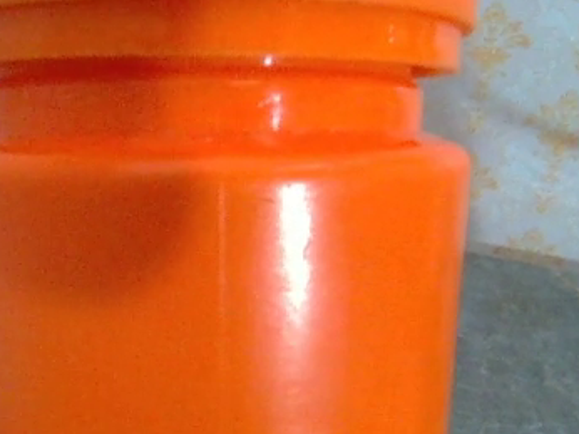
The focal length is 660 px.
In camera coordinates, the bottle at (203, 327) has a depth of 48mm.
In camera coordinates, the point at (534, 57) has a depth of 567mm.
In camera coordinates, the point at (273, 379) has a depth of 50mm.
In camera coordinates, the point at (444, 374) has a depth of 63mm.
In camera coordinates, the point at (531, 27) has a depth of 560mm.
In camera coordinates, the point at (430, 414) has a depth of 61mm.
